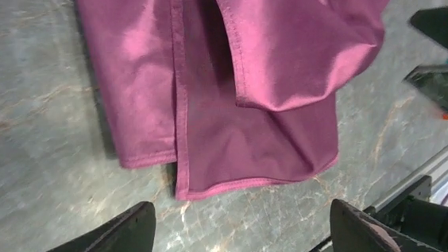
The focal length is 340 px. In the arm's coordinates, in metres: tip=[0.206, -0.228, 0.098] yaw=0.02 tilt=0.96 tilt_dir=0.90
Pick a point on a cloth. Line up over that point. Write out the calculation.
Cloth: pixel (233, 58)
Spot straight below the gripper: (144, 176)
Error right in the picture ≈ 0.041 m
Error up in the picture ≈ 0.070 m
Picture right, in the arm's axes = (cos(yaw), sin(yaw)) = (cos(0.02), sin(0.02)) = (1.000, 0.020)
Picture up, in the arm's axes = (-sin(yaw), cos(yaw)) = (-0.020, 1.000)
Move = error right × picture right + error up × picture up = 0.041 × (1.000, 0.020) + 0.070 × (-0.020, 1.000) = (0.040, 0.071) m
Target = tip + move = (0.206, -0.228) + (0.040, 0.071) = (0.246, -0.157) m
Distance to move = √(0.040² + 0.071²) = 0.081 m
Lined up to begin with (within 0.02 m)? 0.081 ≥ 0.02, so no
